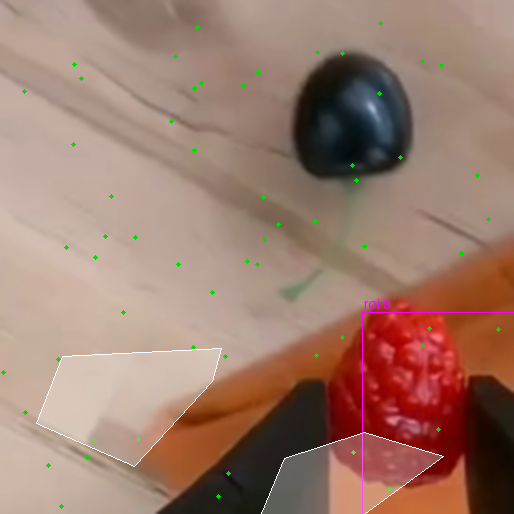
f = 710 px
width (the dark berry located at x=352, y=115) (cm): 2.3
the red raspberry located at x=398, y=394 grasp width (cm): 1.9
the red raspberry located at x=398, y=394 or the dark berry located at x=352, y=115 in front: red raspberry
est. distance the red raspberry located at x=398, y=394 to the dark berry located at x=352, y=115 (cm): 5.7
